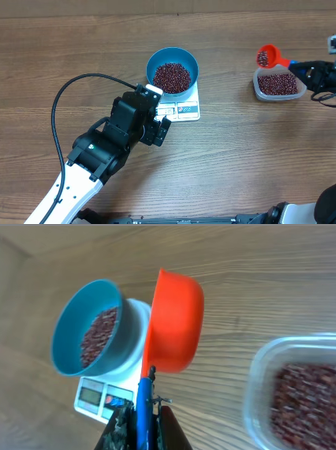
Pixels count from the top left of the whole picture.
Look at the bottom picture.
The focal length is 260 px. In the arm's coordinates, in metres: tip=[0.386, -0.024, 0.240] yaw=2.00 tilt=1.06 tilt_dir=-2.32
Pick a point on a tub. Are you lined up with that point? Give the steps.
Tub: pixel (256, 390)
Going straight down, the gripper lands at: (265, 446)
Error right in the image ≈ 0.000 m
Error up in the image ≈ 0.051 m
Image right, in the arm's axes = (cos(yaw), sin(yaw)) = (cos(2.00), sin(2.00)) = (-0.416, 0.909)
Image up, in the arm's axes = (-sin(yaw), cos(yaw)) = (-0.909, -0.416)
Move = error right × image right + error up × image up = 0.000 × (-0.416, 0.909) + 0.051 × (-0.909, -0.416) = (-0.046, -0.021) m
Goal = tip + move = (0.386, -0.024) + (-0.046, -0.021) = (0.340, -0.045) m
Distance to move = √((-0.046)² + (-0.021)²) = 0.051 m
Lined up (within 0.02 m)? 0.051 ≥ 0.02, so no
